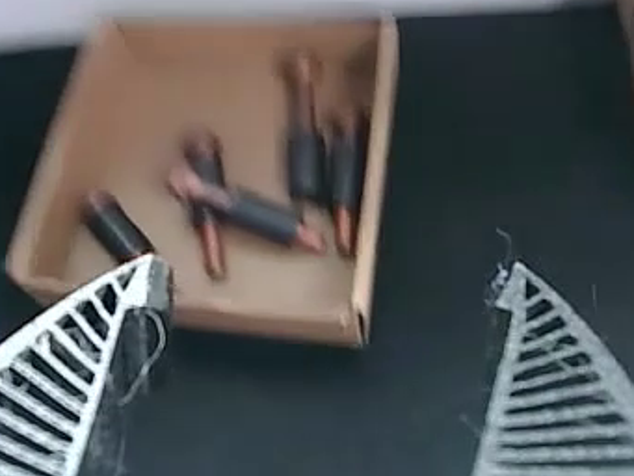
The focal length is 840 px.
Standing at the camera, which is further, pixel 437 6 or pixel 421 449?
pixel 437 6

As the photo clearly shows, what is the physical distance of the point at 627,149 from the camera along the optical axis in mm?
411

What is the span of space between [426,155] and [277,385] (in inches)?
5.30

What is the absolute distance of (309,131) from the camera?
16.81 inches

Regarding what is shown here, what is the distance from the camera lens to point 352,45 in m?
0.449

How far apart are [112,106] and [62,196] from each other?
2.64 inches

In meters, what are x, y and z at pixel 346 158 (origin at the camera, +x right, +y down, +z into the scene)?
(0.015, -0.039, 0.414)

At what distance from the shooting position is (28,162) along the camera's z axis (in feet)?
1.504

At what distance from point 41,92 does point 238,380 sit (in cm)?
21.4

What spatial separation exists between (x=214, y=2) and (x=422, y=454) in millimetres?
266

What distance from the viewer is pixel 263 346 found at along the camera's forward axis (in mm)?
402

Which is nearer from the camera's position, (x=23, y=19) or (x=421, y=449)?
(x=421, y=449)

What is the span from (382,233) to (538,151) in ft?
0.276

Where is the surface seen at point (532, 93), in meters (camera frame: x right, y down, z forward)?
(0.107, -0.072, 0.433)

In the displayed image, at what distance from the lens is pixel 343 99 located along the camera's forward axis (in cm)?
44.1

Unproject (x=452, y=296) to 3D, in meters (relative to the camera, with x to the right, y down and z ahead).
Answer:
(0.060, 0.026, 0.395)

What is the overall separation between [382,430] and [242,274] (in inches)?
3.72

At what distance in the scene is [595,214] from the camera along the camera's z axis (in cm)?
40.1

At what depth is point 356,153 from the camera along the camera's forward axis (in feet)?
1.366

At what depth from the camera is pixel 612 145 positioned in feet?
1.357
